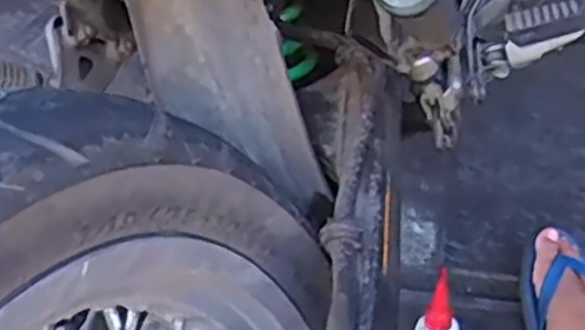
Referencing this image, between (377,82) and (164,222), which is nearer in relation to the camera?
(164,222)

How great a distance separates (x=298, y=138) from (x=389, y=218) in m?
0.10

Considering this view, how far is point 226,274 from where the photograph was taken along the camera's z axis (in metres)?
0.45

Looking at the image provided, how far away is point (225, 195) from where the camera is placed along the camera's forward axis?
0.43 m

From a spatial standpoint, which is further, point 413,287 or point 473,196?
point 473,196

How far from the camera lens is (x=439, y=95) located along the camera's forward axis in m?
0.64

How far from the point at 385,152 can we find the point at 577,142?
75.8 cm

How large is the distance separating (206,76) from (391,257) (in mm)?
193

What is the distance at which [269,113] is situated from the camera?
0.57 meters

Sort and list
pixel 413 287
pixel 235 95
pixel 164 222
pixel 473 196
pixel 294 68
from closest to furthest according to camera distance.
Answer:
pixel 164 222 → pixel 235 95 → pixel 294 68 → pixel 413 287 → pixel 473 196

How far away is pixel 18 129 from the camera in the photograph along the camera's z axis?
0.32 meters

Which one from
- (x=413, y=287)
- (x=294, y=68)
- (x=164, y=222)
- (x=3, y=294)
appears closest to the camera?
(x=3, y=294)

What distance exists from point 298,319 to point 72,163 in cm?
24.1

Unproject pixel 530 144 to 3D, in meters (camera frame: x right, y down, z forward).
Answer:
(0.383, -0.034, 1.212)

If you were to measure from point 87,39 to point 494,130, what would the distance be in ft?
2.60

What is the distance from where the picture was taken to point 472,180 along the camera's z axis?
3.743ft

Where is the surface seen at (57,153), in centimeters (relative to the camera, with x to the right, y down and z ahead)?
(-9.4, -0.4, 31.9)

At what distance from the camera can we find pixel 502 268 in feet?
3.23

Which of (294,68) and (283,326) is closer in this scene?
(283,326)

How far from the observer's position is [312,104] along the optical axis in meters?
0.61

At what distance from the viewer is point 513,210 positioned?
1080mm

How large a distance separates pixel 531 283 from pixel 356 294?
0.52 m

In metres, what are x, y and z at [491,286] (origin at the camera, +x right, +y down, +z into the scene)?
(0.259, 0.158, 0.976)
